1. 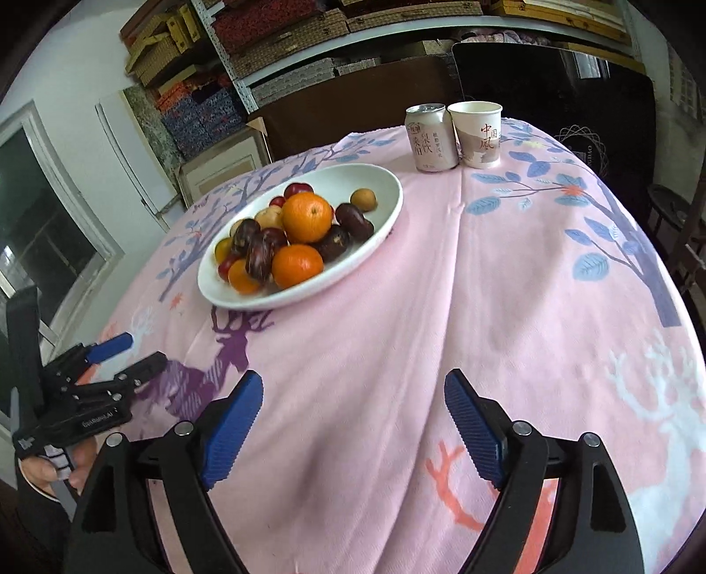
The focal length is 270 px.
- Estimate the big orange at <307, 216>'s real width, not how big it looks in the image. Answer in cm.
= 4.6
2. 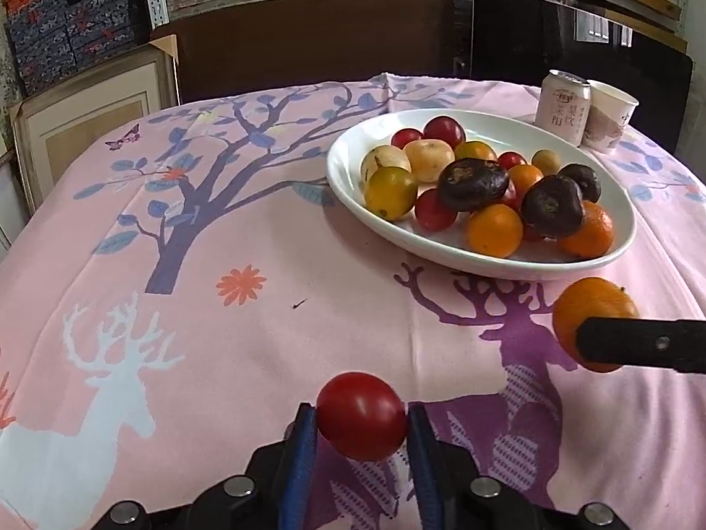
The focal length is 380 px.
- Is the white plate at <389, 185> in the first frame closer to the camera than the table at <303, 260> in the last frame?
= No.
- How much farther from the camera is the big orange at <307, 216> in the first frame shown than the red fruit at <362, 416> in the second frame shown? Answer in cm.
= 10.8
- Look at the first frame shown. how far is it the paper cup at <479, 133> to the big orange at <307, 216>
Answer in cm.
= 23.7
